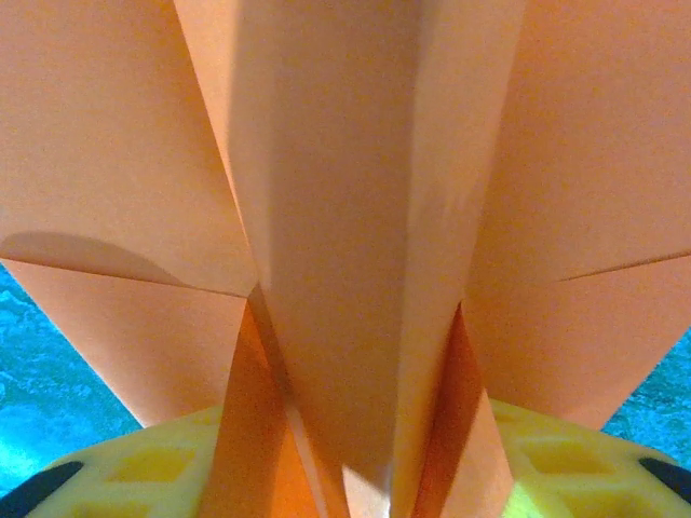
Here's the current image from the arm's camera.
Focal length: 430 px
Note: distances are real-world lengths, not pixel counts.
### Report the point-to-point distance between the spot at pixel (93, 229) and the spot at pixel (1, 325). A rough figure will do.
4 cm

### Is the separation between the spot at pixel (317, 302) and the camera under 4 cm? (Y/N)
N

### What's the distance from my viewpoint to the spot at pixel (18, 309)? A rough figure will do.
9 cm

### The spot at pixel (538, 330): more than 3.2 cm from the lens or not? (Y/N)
Y

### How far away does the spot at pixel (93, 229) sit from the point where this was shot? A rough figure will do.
7 cm

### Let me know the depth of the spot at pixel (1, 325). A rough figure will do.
9 cm

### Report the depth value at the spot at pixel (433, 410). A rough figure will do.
8 cm

